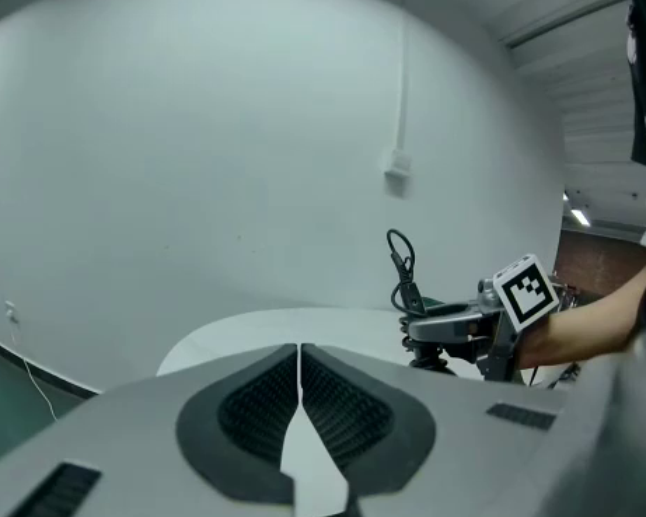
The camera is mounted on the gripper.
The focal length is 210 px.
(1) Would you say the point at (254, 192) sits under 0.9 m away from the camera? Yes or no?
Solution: Yes.
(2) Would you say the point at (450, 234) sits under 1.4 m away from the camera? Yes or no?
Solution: Yes.
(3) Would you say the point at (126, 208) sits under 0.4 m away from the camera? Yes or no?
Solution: No.
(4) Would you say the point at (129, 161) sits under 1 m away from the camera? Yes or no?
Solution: Yes.
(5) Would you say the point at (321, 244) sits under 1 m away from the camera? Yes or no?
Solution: Yes.
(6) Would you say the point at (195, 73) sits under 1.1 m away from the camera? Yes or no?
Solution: Yes.
